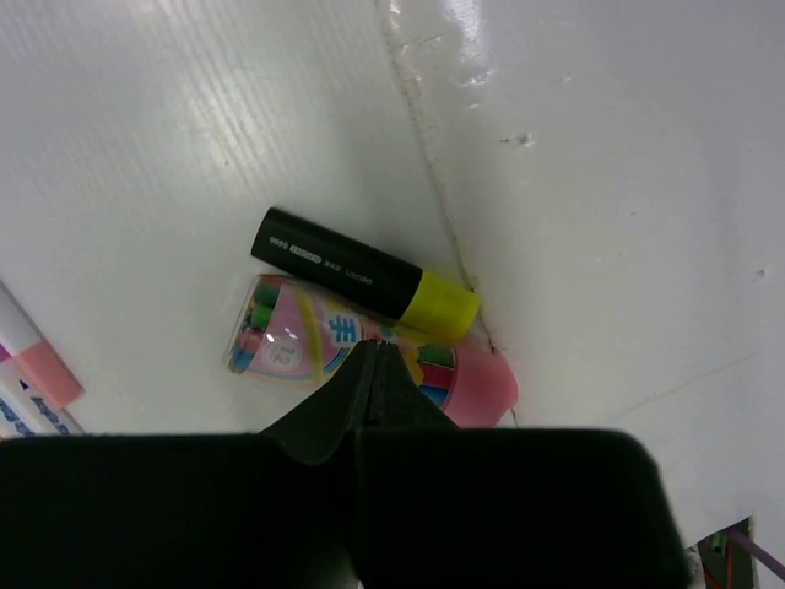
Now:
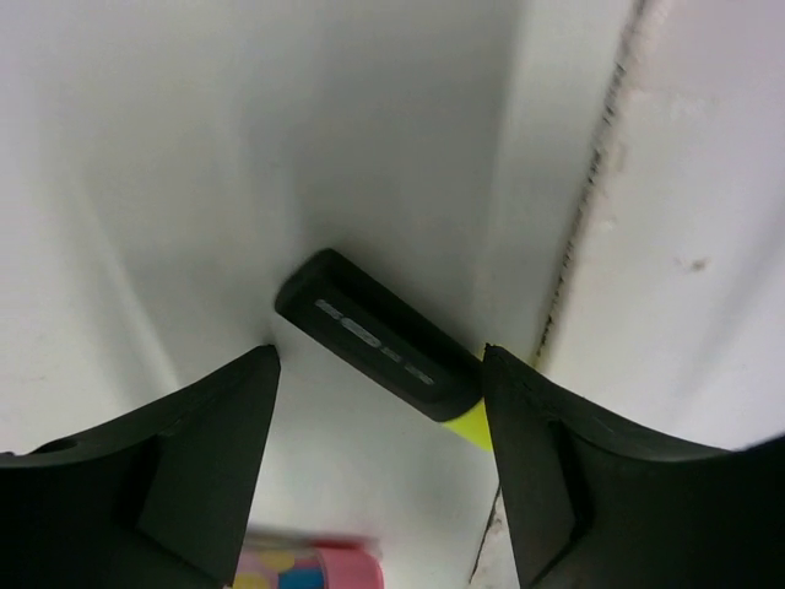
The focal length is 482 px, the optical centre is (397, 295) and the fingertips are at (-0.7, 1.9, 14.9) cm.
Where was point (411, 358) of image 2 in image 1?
[351, 266]
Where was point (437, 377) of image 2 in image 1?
[373, 276]
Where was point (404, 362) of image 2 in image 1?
[344, 270]
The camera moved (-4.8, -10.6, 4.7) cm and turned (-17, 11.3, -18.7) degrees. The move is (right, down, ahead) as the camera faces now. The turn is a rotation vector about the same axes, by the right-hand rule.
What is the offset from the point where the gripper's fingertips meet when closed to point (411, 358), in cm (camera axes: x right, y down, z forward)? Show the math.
In image 1: (351, 266)
Lens distortion: small
Corrected for the turn = (351, 266) rotated by (17, -11.3, 18.7) degrees = (284, 82)
Disparity in y = 82 - 358 = -276 px
Pixels from centre = 82 - 295 = -213 px
Depth = (focal length * move down - pixels from centre * move ahead) / disparity = (482 * (-10.6) - (-213) * 4.7) / (-276) = (-5109.2 - (-1001.1)) / (-276) = -4108.1 / (-276) = 14.9 cm
Right of the camera = (x - centre x) * depth / focal length = (411 - 397) * 14.9 / 482 = 0.4 cm
Down from the camera = (y - centre y) * depth / focal length = (358 - 295) * 14.9 / 482 = 1.9 cm
Offset = (right, down, depth) - fingertips = (0.4, 1.9, 14.9) - (-0.7, 1.9, 14.9) = (1.1, 0.0, 0.0) cm
Is that point where the fingertips would close? yes
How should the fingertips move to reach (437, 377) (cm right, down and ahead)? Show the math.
In image 1: (373, 276)
Lens distortion: small
Corrected for the turn = (373, 276) rotated by (17, -11.3, 18.7) degrees = (305, 102)
Disparity in y = 102 - 377 = -275 px
Pixels from centre = 102 - 295 = -193 px
Depth = (focal length * move down - pixels from centre * move ahead) / disparity = (482 * (-10.6) - (-193) * 4.7) / (-275) = (-5109.2 - (-907.1)) / (-275) = -4202.1 / (-275) = 15.3 cm
Right of the camera = (x - centre x) * depth / focal length = (437 - 397) * 15.3 / 482 = 1.3 cm
Down from the camera = (y - centre y) * depth / focal length = (377 - 295) * 15.3 / 482 = 2.6 cm
Offset = (right, down, depth) - fingertips = (1.3, 2.6, 15.3) - (-0.7, 1.9, 14.9) = (2.0, 0.7, 0.4) cm
Is that point where the fingertips would close? yes
